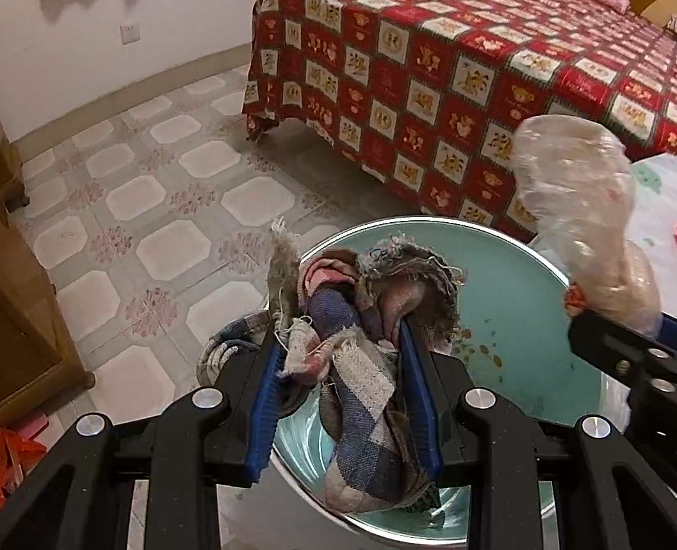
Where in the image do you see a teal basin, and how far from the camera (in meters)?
(522,312), 0.287 meters

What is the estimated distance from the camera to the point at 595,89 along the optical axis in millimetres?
491

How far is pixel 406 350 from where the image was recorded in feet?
0.33

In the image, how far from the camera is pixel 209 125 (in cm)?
142.3

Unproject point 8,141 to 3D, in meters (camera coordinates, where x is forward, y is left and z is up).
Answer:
(1.073, 1.300, 0.467)

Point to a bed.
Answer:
(470, 62)

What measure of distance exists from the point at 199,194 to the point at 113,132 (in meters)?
0.65

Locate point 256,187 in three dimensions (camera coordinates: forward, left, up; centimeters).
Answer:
(119.3, 25.6, 26.8)

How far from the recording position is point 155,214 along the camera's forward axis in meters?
1.11

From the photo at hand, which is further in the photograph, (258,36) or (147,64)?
(147,64)

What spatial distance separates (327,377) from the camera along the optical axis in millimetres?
103

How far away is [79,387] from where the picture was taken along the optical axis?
29.69 inches

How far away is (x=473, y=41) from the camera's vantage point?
58.7 centimetres

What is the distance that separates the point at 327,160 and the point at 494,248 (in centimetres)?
108.2

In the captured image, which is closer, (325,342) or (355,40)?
(325,342)

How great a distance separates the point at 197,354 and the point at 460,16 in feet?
3.07

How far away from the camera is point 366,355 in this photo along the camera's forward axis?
104 millimetres

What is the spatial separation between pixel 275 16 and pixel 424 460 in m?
1.14

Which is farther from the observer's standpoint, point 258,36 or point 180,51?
point 180,51
